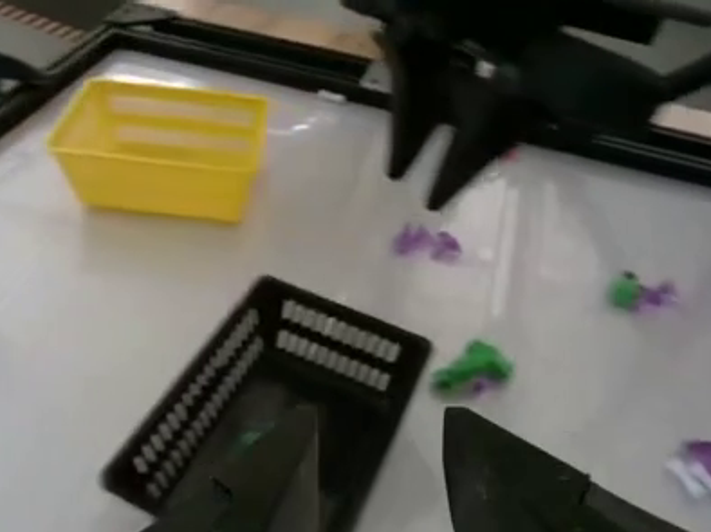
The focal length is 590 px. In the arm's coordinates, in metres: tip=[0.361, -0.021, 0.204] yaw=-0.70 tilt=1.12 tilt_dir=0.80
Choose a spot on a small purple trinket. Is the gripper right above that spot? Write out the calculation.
Small purple trinket: pixel (704, 451)
Where the gripper would land: below the image
Error right in the image ≈ 0.246 m
Error up in the image ≈ 0.130 m
Image right, in the arm's axes = (cos(yaw), sin(yaw)) = (cos(-0.70), sin(-0.70)) = (0.765, -0.644)
Image up, in the arm's axes = (-sin(yaw), cos(yaw)) = (0.644, 0.765)
Move = error right × image right + error up × image up = 0.246 × (0.765, -0.644) + 0.130 × (0.644, 0.765) = (0.272, -0.059) m
Target = tip + move = (0.361, -0.021) + (0.272, -0.059) = (0.633, -0.080) m
Distance to move = √(0.272² + (-0.059)²) = 0.278 m
Lined up (within 0.02 m)? 0.278 ≥ 0.02, so no
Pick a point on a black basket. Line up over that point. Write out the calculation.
Black basket: pixel (298, 350)
Where the gripper would land: below the image
Error right in the image ≈ -0.007 m
Error up in the image ≈ 0.184 m
Image right, in the arm's axes = (cos(yaw), sin(yaw)) = (cos(-0.70), sin(-0.70)) = (0.765, -0.644)
Image up, in the arm's axes = (-sin(yaw), cos(yaw)) = (0.644, 0.765)
Move = error right × image right + error up × image up = -0.007 × (0.765, -0.644) + 0.184 × (0.644, 0.765) = (0.113, 0.145) m
Target = tip + move = (0.361, -0.021) + (0.113, 0.145) = (0.474, 0.124) m
Distance to move = √(0.113² + 0.145²) = 0.184 m
Lined up to begin with (within 0.02 m)? 0.184 ≥ 0.02, so no
